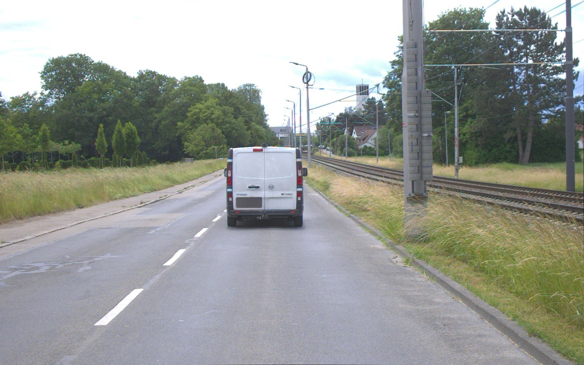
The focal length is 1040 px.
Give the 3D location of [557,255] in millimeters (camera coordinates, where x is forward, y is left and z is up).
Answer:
(9210, -2365, -676)

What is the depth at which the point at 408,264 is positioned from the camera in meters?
16.4

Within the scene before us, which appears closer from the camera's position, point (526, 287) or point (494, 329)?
point (494, 329)

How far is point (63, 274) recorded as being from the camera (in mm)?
15476

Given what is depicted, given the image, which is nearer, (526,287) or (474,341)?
(474,341)

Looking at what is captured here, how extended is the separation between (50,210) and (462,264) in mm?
21006

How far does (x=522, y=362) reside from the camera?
26.9ft

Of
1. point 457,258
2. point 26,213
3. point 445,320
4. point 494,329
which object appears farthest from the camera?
point 26,213

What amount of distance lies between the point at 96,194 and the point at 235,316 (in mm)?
31445

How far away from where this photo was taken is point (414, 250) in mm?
17602

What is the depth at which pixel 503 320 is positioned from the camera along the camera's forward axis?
9.90 metres

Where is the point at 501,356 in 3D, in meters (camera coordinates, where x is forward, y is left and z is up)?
(8.54, -1.73, -1.45)

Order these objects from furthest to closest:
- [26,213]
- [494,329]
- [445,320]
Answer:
[26,213], [445,320], [494,329]

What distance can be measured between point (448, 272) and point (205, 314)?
4.05 metres

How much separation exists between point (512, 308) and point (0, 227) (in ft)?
62.0

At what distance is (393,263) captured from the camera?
16.6 m

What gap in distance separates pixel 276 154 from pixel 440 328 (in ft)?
46.8

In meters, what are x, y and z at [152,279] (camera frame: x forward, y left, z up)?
(14.35, 1.90, -1.38)

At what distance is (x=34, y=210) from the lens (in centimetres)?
3149

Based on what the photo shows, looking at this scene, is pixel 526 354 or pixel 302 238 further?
pixel 302 238

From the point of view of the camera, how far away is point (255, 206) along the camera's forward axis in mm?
24002

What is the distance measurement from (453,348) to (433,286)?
15.0 feet

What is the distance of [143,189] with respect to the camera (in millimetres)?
52909
